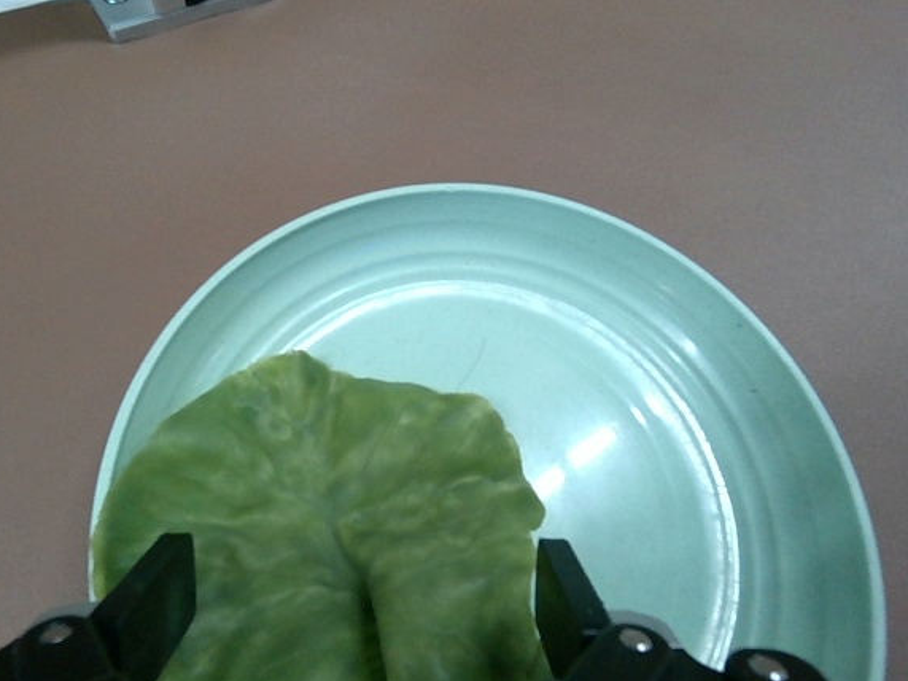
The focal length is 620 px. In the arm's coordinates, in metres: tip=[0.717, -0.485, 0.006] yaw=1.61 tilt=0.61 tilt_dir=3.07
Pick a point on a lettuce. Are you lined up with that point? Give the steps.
Lettuce: at (361, 513)
Where the gripper would land if lowered straight down: (365, 571)
Offset right in the picture: about -0.001 m
Offset up in the picture: about 0.010 m
Picture right, in the arm's axes = (cos(yaw), sin(yaw)) = (cos(1.61), sin(1.61)) = (-0.039, 0.999)
Picture up, in the arm's axes = (-sin(yaw), cos(yaw)) = (-0.999, -0.039)
Move = offset right * picture right + offset up * picture up = -0.001 * (-0.039, 0.999) + 0.010 * (-0.999, -0.039) = (-0.010, -0.001) m
Target = tip + move = (0.717, -0.485) + (-0.010, -0.001) = (0.707, -0.486) m
Length of the move = sqrt((-0.010)^2 + (-0.001)^2) = 0.010 m
Lined up (within 0.02 m)? 0.010 < 0.02, so yes
